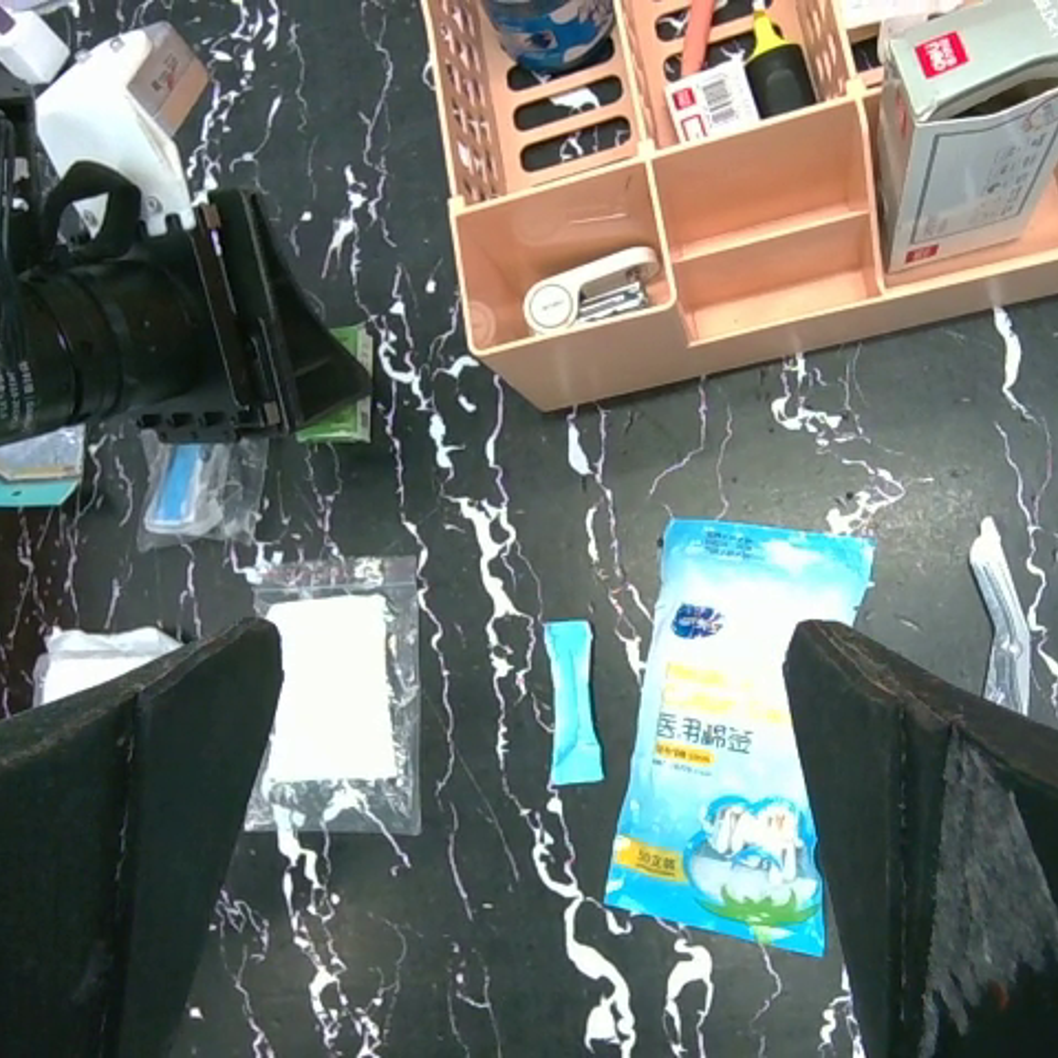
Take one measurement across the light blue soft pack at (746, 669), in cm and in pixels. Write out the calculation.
Real span ~ 17.4 cm
Opposite edges: (713, 928), (764, 528)
Span in the image = sqrt((764 - 713)**2 + (928 - 528)**2) = 403 px
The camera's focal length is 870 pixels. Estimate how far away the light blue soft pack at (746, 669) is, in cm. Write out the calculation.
Distance = focal length * real span / span in the image = 870 * 17.4 / 403 = 37.6 cm
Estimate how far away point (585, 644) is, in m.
0.402
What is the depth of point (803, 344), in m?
0.389
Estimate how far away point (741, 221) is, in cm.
39.2
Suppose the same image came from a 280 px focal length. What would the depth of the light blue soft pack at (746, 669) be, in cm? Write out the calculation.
Distance = focal length * real span / span in the image = 280 * 17.4 / 403 = 12.1 cm
